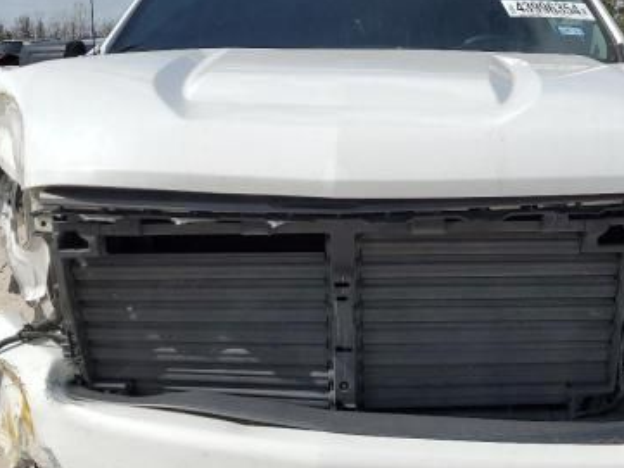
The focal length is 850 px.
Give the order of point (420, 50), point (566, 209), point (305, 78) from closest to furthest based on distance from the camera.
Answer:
point (566, 209) < point (305, 78) < point (420, 50)

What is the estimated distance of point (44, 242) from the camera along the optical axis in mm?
1943

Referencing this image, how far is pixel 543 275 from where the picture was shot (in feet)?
5.73

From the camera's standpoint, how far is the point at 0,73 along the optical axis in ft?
7.45

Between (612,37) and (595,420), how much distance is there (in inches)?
66.7

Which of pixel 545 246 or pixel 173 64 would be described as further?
pixel 173 64

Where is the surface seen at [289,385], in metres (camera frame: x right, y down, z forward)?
(-0.05, 0.33, 1.83)

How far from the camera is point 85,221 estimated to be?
1769mm

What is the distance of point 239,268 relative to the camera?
1799 mm

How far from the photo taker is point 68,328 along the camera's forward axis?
188 centimetres

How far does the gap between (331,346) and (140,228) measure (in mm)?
457

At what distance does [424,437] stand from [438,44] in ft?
5.77

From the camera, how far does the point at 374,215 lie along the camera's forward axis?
5.47ft

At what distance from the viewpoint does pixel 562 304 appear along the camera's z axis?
176 centimetres

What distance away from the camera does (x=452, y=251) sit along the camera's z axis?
1.73 m

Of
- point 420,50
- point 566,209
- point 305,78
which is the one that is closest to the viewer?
point 566,209

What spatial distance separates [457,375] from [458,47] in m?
1.53

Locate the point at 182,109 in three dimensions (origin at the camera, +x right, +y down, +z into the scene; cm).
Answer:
(-26, -25, 179)

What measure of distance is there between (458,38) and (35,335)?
179 cm

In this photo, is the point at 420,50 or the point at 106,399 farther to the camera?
the point at 420,50

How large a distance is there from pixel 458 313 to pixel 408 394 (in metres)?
0.21

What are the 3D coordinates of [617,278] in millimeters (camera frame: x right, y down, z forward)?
(638, 93, 1738)
